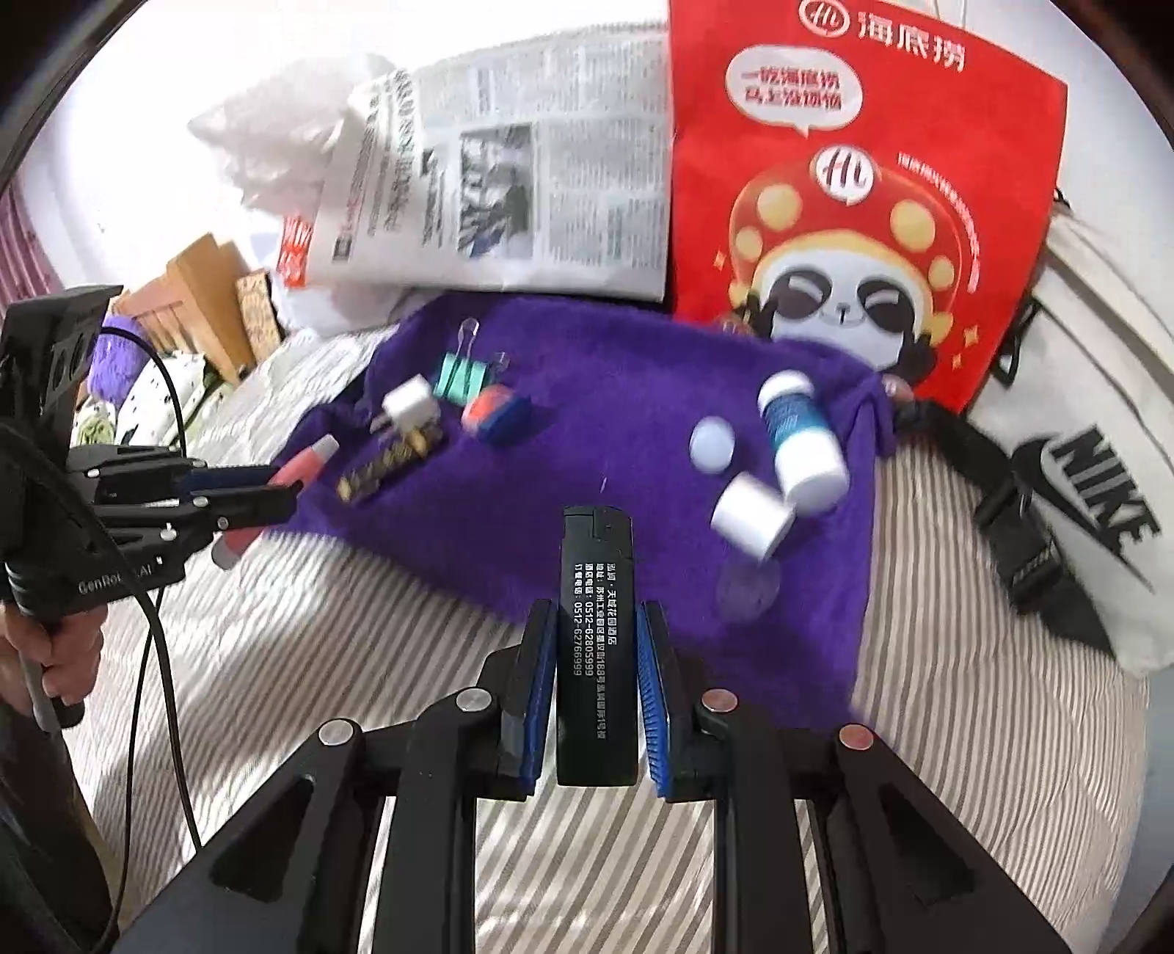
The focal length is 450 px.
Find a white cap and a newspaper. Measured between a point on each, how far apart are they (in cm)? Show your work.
White cap: pixel (752, 514), depth ≈ 19.5 cm
Newspaper: pixel (519, 164), depth ≈ 24.2 cm
Gap in the image plane ≈ 26.5 cm
Depth gap = 24.2 - 19.5 = 4.7 cm
Total distance = sqrt(gap in the image plane^2 + depth gap^2) = sqrt(26.5^2 + 4.7^2) = 26.9 cm
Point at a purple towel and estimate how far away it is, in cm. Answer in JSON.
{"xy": [621, 385], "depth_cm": 28.9}
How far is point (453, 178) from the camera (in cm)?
25.8
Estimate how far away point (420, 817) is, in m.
0.05
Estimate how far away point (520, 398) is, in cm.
26.3
